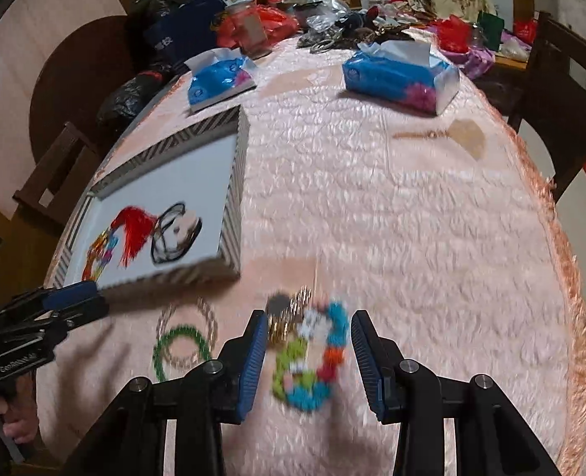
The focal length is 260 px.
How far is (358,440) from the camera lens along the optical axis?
11.6cm

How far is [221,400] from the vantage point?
6.1cm

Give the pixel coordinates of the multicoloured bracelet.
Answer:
[311,363]

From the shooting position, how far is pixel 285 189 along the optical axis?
24.2cm

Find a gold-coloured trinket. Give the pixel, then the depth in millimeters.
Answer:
[288, 311], 176 millimeters

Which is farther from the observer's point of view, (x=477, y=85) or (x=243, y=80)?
(x=477, y=85)

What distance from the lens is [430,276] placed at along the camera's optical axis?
15.8 centimetres

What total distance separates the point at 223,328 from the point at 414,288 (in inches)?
5.63

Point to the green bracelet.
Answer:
(180, 350)

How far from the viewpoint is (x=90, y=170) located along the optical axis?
2.462 feet

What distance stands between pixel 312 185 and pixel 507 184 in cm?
18.9

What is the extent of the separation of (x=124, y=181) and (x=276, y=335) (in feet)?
1.245

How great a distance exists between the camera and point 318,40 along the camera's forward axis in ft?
1.578

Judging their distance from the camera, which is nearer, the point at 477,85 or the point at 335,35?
the point at 335,35

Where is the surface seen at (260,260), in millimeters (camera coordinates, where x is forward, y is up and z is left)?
(207, -18, 26)

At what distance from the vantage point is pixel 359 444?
115 mm

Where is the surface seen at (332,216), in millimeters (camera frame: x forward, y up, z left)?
(209, 18, -32)

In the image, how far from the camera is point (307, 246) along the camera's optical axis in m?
0.201

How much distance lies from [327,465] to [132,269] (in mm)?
269

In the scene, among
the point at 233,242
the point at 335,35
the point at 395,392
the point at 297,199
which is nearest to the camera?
the point at 395,392
